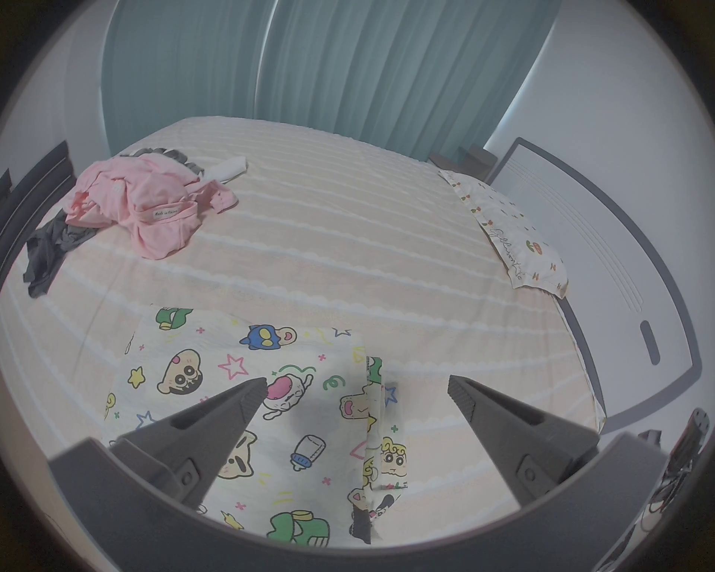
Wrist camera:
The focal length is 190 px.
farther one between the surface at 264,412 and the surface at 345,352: the surface at 345,352
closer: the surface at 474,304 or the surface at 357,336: the surface at 357,336
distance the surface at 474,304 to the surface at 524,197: 93.2 cm
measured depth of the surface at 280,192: 39.7 cm
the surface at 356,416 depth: 16.6 cm
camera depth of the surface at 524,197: 77.5 cm
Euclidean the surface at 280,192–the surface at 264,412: 42.3 cm
